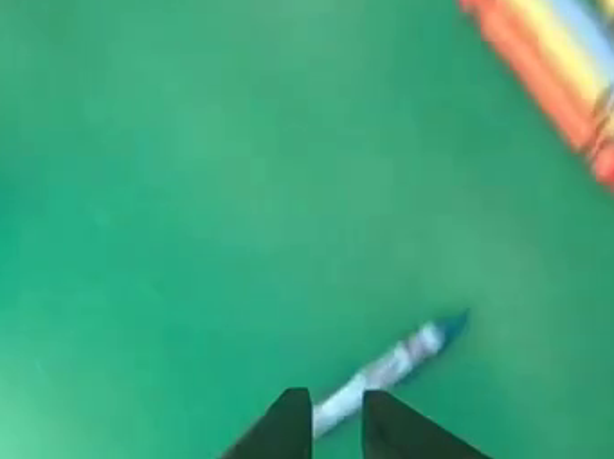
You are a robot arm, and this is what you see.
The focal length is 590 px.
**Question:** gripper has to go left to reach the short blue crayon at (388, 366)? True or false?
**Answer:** False.

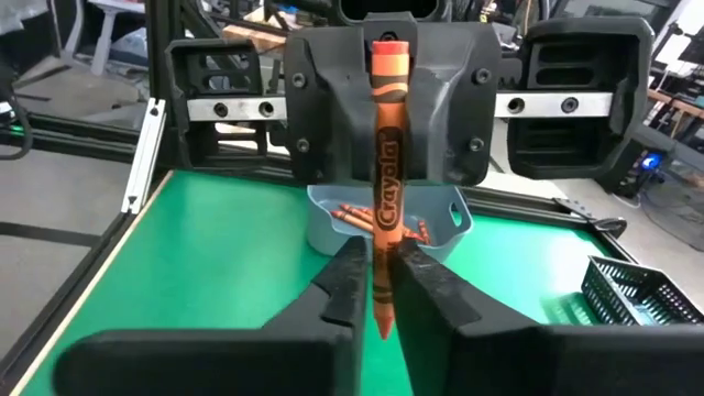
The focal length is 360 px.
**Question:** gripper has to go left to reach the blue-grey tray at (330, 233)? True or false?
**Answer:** True.

